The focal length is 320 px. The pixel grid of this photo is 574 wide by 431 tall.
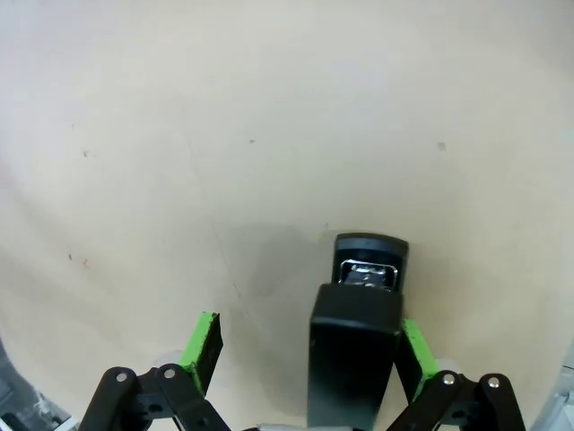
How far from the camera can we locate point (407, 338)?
0.375 ft

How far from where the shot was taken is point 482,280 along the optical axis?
13.3cm

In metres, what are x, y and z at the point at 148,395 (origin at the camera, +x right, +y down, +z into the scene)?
(-0.044, 0.055, 0.086)

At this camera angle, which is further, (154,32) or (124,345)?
(124,345)

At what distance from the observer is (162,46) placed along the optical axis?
15.7cm

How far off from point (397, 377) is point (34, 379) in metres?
0.45

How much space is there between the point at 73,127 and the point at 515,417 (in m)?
0.28

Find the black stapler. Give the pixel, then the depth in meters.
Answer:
(357,341), 0.090 meters

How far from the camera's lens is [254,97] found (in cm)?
14.8

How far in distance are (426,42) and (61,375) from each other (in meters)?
0.43

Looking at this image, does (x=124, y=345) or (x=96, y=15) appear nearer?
(x=96, y=15)

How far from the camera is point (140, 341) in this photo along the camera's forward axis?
0.20 m

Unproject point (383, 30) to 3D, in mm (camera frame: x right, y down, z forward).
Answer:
(43, -87, 126)

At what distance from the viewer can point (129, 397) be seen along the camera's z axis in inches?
3.17

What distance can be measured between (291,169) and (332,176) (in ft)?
0.06

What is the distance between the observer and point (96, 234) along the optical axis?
195 millimetres

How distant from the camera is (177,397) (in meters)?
0.08

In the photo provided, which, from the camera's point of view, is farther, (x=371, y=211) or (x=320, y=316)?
(x=371, y=211)
